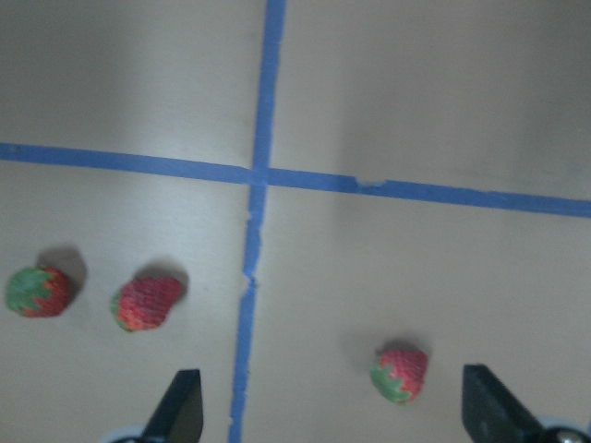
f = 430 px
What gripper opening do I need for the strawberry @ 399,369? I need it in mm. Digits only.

30

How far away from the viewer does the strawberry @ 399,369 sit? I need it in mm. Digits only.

250

